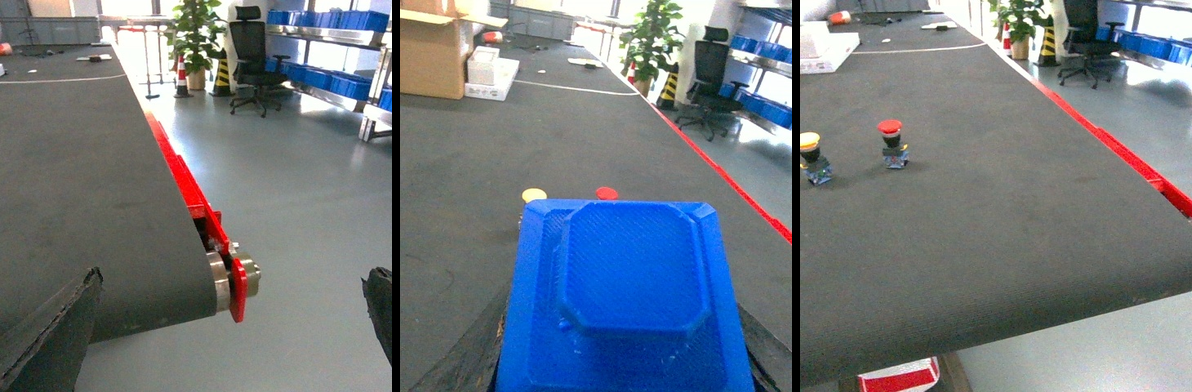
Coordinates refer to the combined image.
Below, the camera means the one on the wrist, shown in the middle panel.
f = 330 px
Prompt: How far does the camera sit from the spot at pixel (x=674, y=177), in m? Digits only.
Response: 0.891

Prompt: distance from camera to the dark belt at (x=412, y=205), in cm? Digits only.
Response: 58.2

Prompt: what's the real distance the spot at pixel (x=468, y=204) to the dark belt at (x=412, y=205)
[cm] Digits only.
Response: 9.6

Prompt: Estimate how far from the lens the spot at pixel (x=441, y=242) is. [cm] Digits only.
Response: 51.2

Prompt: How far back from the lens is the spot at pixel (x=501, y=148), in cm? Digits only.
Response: 85.9

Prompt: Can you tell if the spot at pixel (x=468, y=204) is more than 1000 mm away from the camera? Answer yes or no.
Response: No.

